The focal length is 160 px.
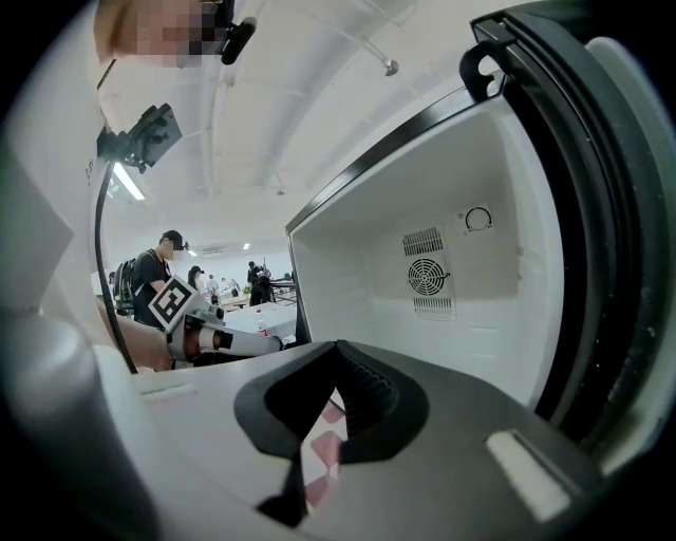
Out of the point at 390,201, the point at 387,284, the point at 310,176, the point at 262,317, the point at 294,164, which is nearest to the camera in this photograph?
the point at 390,201

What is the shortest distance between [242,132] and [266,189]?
2006mm

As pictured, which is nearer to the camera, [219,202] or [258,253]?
[219,202]

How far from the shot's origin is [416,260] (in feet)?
1.144

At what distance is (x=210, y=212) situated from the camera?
3.473 m

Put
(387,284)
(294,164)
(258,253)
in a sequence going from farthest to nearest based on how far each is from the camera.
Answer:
(258,253) > (294,164) > (387,284)

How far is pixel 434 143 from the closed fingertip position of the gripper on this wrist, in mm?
193

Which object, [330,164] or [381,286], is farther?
[330,164]

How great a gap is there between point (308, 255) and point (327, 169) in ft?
14.601

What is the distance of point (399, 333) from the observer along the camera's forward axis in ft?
1.357

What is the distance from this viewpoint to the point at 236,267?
14.298 ft

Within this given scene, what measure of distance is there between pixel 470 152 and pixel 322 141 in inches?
153.31

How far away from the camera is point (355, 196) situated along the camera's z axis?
8.44 inches

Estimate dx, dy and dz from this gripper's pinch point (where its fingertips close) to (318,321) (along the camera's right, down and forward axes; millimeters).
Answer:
(-44, 81, 272)

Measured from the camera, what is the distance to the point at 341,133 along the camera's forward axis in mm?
2831

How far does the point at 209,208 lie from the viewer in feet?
11.296

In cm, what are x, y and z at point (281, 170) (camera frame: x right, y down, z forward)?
(-144.4, -241.8, 351.2)

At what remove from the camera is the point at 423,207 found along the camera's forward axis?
0.271 m

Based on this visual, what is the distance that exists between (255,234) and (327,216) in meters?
4.545

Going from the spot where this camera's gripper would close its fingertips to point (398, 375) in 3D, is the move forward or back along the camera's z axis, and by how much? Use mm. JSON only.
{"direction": "back", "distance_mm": 43}

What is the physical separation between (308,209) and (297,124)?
3261 mm

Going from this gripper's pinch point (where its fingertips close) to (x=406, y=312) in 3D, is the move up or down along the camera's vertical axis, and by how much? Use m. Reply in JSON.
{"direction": "down", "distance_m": 0.064}

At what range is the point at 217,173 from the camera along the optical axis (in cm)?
269.3

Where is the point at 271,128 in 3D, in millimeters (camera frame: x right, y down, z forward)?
(-1256, -2596, 2291)

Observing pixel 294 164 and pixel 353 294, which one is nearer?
pixel 353 294

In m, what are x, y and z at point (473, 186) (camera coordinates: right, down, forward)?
(0.200, -0.120, 0.181)

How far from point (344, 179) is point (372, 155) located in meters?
0.051
